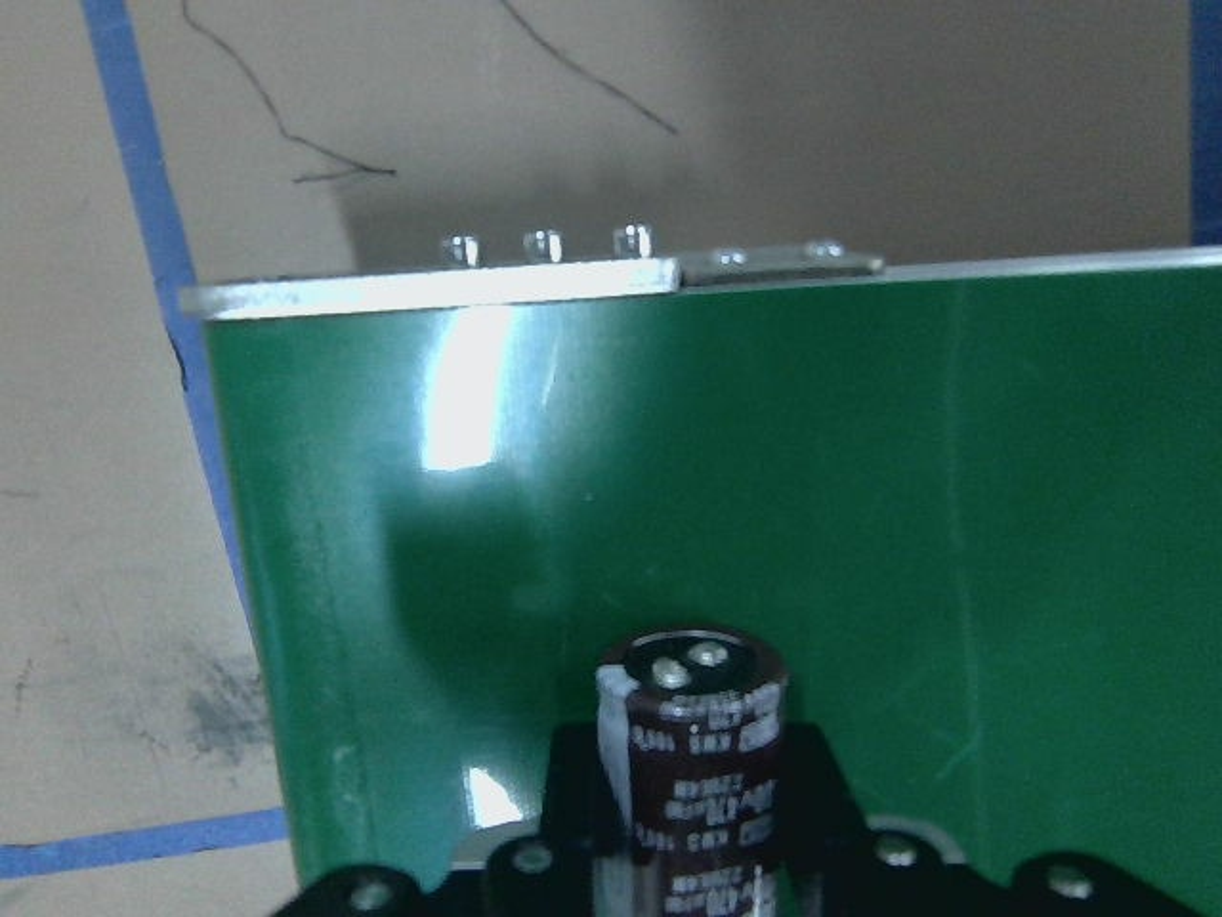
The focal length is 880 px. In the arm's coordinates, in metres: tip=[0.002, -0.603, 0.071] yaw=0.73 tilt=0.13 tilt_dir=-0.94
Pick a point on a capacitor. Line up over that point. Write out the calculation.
Capacitor: at (701, 759)
Going straight down, the gripper lands at: (684, 778)
Gap right in the image ≈ 0.001 m
Gap up in the image ≈ 0.019 m
Image right, in the arm's axes = (cos(yaw), sin(yaw)) = (cos(0.73), sin(0.73)) = (0.745, 0.667)
Image up, in the arm's axes = (-sin(yaw), cos(yaw)) = (-0.667, 0.745)
Move = gap right * image right + gap up * image up = 0.001 * (0.745, 0.667) + 0.019 * (-0.667, 0.745) = (-0.012, 0.015) m
Target = tip + move = (0.002, -0.603) + (-0.012, 0.015) = (-0.010, -0.588) m
Length of the move = sqrt((-0.012)^2 + 0.015^2) = 0.019 m
Lined up already (within 0.02 m)? 0.019 < 0.02, so yes
